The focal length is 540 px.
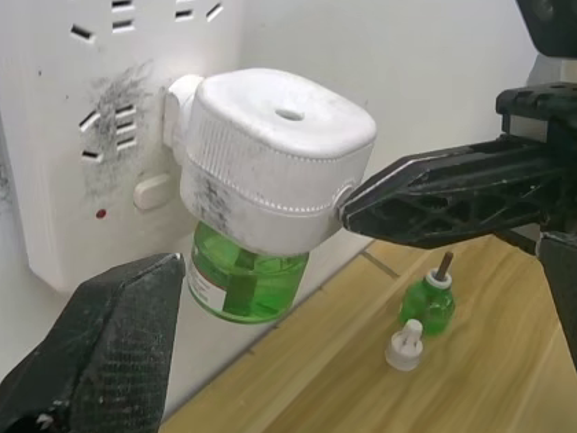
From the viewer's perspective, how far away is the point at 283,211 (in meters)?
0.15

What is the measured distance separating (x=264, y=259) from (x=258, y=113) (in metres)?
0.04

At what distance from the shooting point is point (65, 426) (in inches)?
2.39

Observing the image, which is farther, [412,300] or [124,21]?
[412,300]

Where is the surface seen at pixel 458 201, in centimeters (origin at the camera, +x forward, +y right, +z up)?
(15.5, 5.0, 0.4)

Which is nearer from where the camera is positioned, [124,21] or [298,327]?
[124,21]

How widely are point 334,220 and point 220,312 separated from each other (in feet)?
0.18

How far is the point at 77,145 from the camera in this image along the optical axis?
0.17 metres

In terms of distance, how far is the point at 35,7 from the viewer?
14.2 cm

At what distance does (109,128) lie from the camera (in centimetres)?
17.5

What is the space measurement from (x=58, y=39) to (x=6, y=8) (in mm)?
14

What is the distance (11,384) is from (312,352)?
1.305 ft

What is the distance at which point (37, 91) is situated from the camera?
0.15 meters

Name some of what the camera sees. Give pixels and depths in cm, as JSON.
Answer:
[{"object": "white cap", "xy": [403, 347], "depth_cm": 43.4}, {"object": "green bottle", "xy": [241, 285], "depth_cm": 17.7}]

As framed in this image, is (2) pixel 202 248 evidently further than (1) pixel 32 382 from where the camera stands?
Yes

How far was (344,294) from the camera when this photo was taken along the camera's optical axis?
1.646ft

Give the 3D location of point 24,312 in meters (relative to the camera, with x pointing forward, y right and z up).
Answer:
(0.222, -0.107, -0.039)

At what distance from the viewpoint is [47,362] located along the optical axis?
2.61 inches
